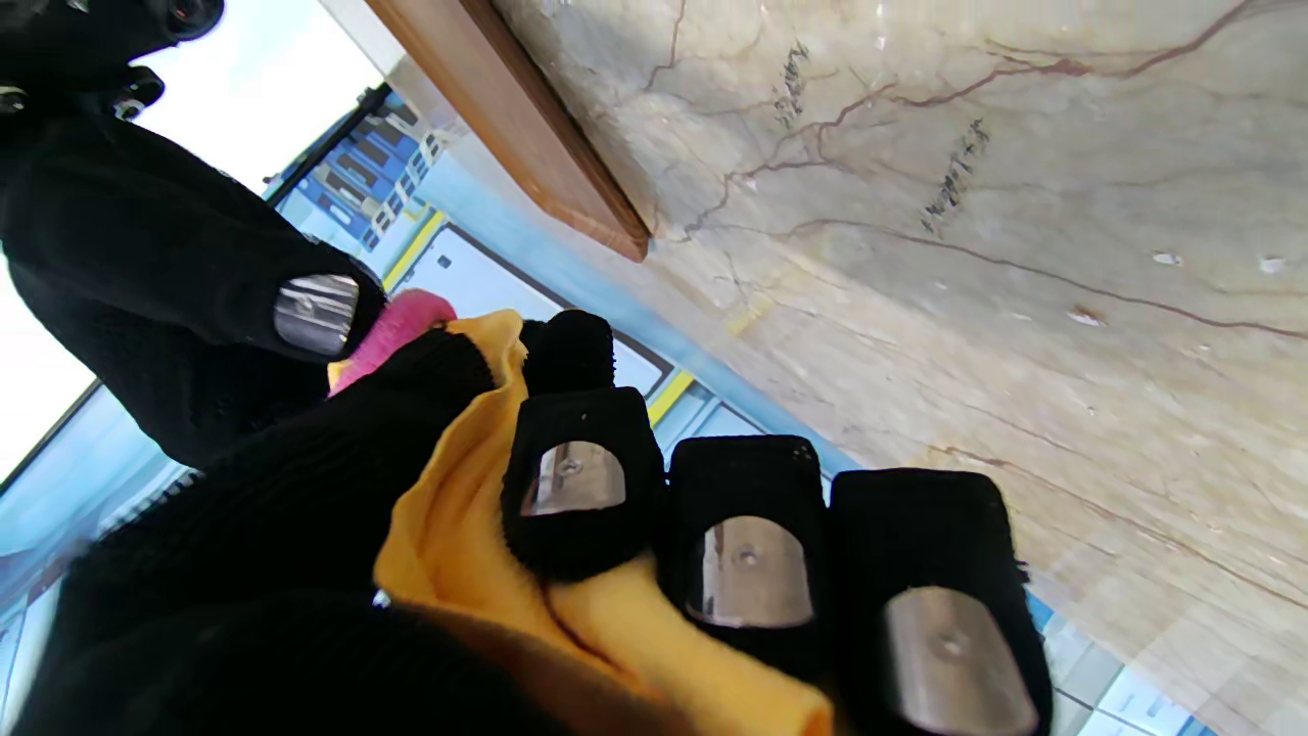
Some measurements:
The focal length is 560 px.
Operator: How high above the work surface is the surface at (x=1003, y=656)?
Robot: It's 9.6 cm up.
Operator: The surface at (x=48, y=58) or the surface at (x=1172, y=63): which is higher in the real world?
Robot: The surface at (x=48, y=58) is higher.
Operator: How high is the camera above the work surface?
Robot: The camera is at 10.4 cm.
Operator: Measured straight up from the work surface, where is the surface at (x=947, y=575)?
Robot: Its height is 9.3 cm.
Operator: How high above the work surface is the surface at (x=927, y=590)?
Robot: It's 9.6 cm up.
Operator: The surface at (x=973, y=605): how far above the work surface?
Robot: Its height is 9.4 cm.
